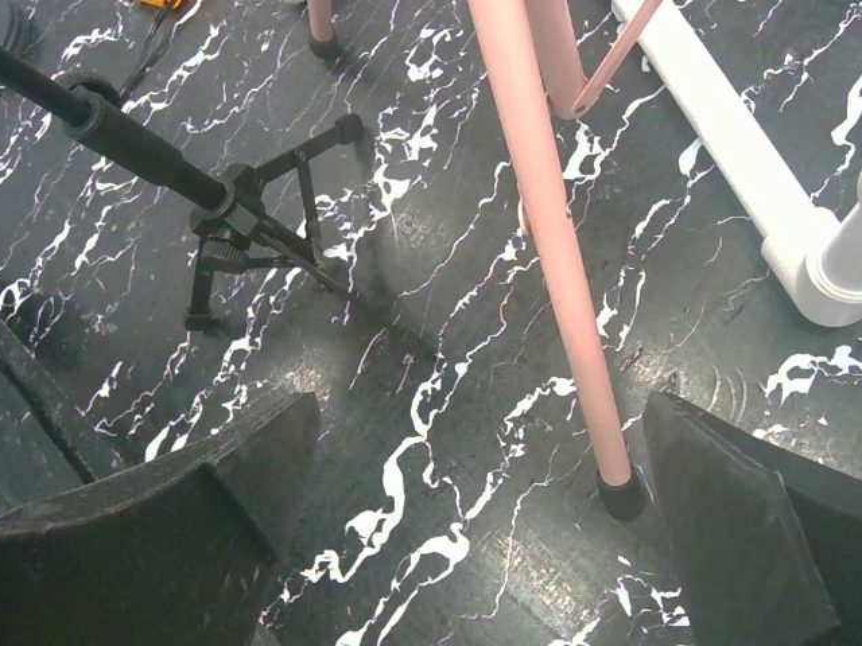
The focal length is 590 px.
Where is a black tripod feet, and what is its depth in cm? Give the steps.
Position in the image: (622, 498)
Opposite edges: (601, 499), (644, 492)
Apparent size = √((644 − 601)² + (499 − 492)²) = 44 px
Actual size ≈ 2.1 cm
Distance from the camera = focal length × actual size ÷ apparent size = 590 × 2.1 ÷ 44 = 28.2 cm
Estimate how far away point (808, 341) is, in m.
0.269
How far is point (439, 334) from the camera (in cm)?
32.6
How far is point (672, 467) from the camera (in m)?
0.126
